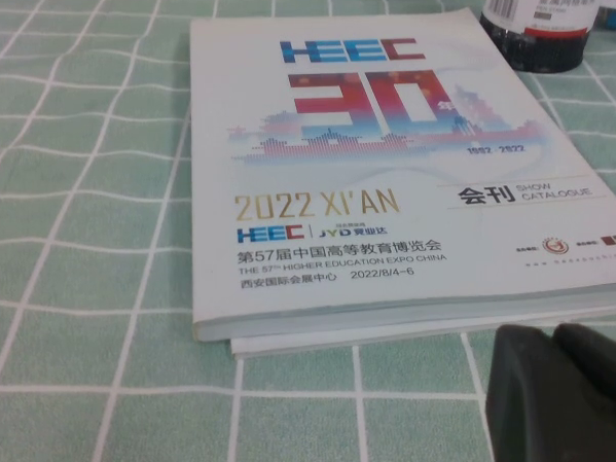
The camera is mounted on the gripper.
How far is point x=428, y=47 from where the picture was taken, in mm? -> 471 mm
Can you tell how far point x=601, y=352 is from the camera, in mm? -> 99 mm
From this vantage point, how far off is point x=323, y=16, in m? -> 0.557 m
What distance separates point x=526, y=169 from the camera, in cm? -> 35.6 cm
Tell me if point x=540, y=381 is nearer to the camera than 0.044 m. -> no
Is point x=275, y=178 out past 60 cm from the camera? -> no
